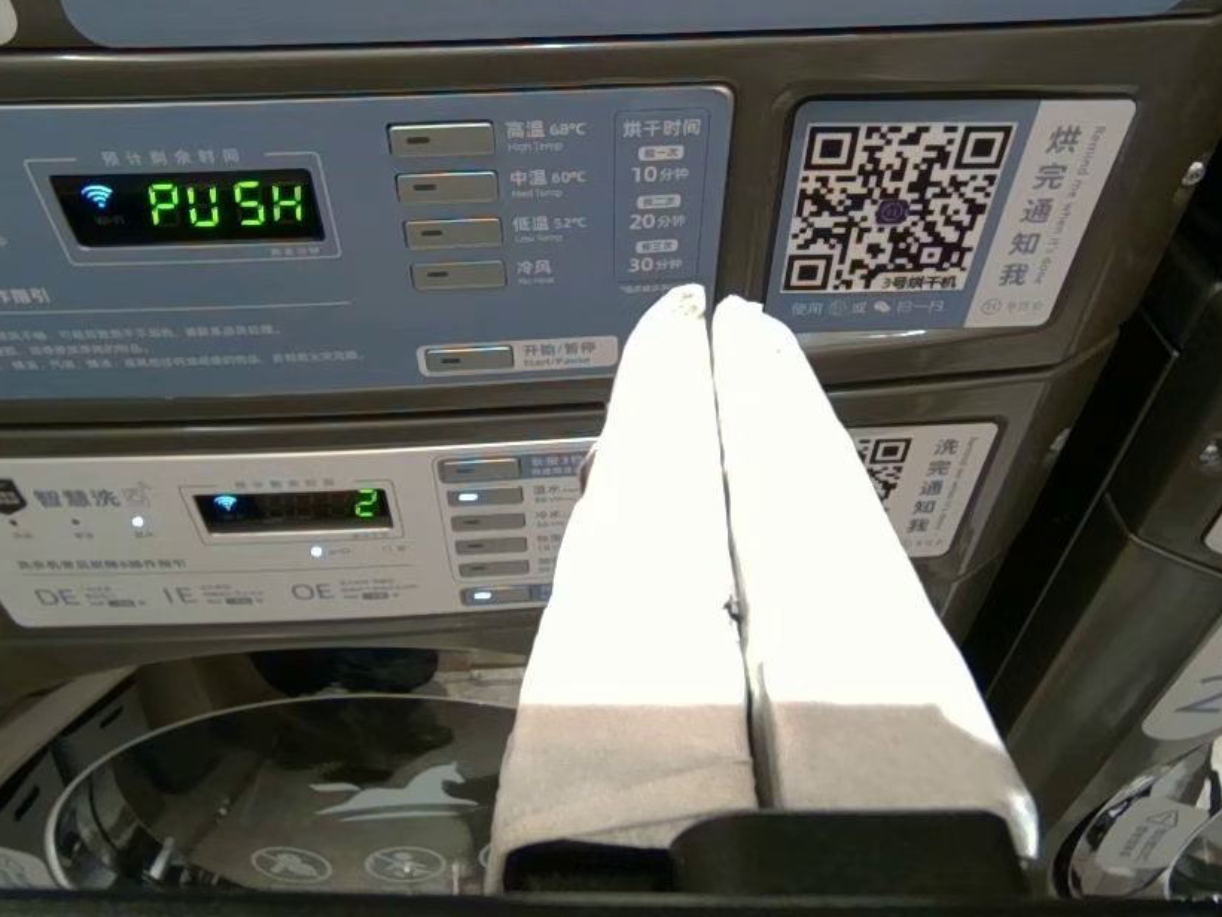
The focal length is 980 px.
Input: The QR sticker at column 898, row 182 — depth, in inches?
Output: ~11.4 inches
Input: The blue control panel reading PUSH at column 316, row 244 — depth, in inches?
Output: ~11.0 inches
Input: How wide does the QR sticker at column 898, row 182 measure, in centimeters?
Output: ~6.3 centimeters
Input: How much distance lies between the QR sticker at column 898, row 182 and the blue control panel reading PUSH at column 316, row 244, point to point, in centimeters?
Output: ~17.1 centimeters
